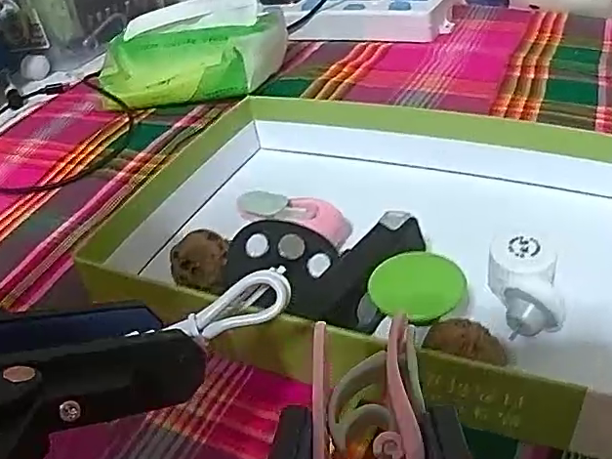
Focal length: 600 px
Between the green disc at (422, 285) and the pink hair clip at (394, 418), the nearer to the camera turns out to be the pink hair clip.
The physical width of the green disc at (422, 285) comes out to 3.3 centimeters.
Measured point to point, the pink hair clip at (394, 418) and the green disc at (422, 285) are 9.3 centimeters apart.
